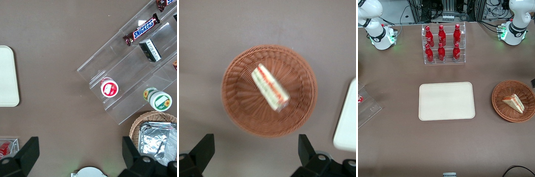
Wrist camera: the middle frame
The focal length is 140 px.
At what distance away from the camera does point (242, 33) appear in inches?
17.83

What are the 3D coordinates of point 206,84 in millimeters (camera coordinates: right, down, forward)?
(-209, -15, 493)

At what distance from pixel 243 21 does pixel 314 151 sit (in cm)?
43.5

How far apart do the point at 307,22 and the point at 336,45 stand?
0.118 meters

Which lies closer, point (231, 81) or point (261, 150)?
point (231, 81)

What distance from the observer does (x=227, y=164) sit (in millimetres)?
563

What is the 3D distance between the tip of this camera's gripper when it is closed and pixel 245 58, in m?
0.304

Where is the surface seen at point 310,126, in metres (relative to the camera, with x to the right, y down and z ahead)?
(0.155, 0.137, 0.516)

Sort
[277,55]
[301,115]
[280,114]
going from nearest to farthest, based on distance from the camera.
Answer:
[277,55], [301,115], [280,114]

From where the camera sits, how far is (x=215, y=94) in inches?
19.68

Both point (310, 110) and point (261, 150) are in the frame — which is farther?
point (261, 150)

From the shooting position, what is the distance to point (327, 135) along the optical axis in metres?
0.522

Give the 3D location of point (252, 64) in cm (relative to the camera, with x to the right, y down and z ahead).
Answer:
(-4.9, -7.7, 45.8)

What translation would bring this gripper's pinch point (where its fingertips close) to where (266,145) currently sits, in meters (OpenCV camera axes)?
(0.006, 0.160, 0.376)

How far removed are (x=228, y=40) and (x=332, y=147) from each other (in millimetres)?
535

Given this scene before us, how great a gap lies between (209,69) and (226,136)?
25.2cm

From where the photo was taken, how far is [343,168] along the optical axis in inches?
3.71

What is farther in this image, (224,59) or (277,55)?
(224,59)

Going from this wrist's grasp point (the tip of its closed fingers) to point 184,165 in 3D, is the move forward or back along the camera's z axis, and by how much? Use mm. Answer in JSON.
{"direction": "back", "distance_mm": 68}

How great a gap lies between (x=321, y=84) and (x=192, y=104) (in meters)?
0.458

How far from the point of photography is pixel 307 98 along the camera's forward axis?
0.453 metres

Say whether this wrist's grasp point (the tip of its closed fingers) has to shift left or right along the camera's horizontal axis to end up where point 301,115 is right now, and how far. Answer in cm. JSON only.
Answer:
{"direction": "right", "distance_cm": 12.2}

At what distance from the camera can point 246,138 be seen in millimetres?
535

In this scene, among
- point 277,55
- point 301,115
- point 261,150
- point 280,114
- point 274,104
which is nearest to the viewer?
point 274,104

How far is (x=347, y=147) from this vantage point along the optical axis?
526mm

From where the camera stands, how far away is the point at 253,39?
45.6cm

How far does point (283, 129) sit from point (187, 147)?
0.383 meters
